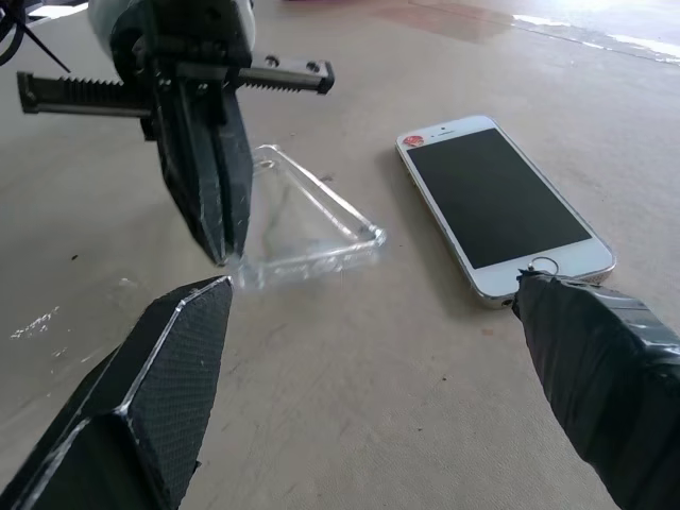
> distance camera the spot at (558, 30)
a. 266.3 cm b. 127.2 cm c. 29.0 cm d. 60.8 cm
c. 29.0 cm
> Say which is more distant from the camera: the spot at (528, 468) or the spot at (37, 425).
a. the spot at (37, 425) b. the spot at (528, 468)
a. the spot at (37, 425)
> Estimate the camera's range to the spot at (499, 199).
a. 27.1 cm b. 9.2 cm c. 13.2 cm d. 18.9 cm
d. 18.9 cm
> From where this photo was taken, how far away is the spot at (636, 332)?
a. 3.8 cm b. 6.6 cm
b. 6.6 cm
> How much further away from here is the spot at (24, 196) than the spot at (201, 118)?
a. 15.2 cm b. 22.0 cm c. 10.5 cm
c. 10.5 cm
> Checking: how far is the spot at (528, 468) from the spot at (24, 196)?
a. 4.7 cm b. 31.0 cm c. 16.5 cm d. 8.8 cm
b. 31.0 cm
